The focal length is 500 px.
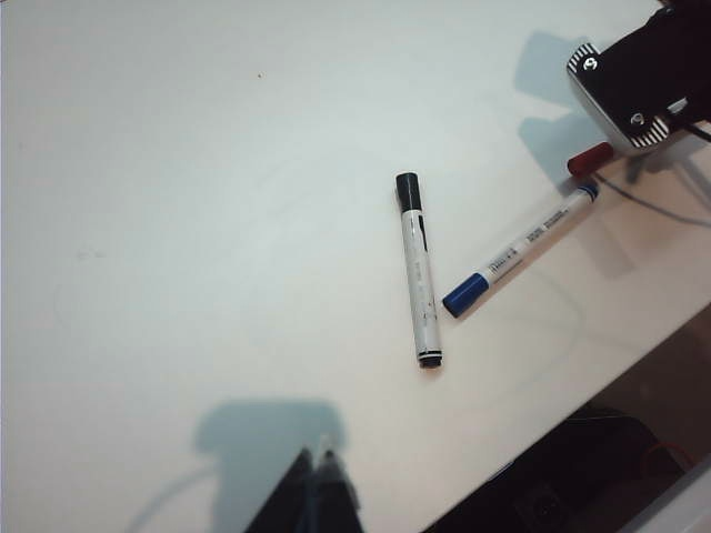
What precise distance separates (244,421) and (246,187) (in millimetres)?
174

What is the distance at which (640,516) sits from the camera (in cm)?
32.2

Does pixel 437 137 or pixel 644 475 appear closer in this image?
pixel 437 137

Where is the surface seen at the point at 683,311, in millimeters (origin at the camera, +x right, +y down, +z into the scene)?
(224, 31, 357)

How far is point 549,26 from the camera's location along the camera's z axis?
44.8 cm

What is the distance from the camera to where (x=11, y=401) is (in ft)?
1.09

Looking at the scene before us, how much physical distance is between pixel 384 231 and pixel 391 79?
14.1 centimetres

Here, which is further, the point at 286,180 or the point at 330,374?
the point at 286,180

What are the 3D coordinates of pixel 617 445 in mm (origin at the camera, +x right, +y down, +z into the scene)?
(470, 332, 946)

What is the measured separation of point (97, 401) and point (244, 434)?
3.96 inches

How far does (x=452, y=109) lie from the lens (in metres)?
0.42

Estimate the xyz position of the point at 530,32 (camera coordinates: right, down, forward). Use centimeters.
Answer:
(14.5, -20.7, 44.5)

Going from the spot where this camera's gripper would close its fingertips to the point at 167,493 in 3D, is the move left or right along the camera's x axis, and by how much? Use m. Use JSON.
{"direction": "left", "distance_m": 0.113}

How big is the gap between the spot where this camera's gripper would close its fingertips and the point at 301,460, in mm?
242

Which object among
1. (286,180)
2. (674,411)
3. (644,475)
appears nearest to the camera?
(286,180)

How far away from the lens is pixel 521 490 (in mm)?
910

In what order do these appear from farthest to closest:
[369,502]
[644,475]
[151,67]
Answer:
1. [644,475]
2. [151,67]
3. [369,502]

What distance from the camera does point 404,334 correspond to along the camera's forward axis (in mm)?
350

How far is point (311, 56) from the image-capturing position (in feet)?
1.42

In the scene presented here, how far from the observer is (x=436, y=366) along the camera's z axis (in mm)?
339

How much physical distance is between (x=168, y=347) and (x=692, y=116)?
0.36 m

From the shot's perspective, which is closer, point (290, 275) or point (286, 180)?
point (290, 275)

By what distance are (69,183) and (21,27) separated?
175 millimetres

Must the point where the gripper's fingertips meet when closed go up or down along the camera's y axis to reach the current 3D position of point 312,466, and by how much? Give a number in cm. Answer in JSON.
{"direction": "down", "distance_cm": 8.8}

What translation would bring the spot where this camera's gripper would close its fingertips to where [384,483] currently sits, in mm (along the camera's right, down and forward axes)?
(22, 97, 221)

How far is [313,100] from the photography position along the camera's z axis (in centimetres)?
41.8

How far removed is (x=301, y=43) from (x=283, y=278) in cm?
21.5
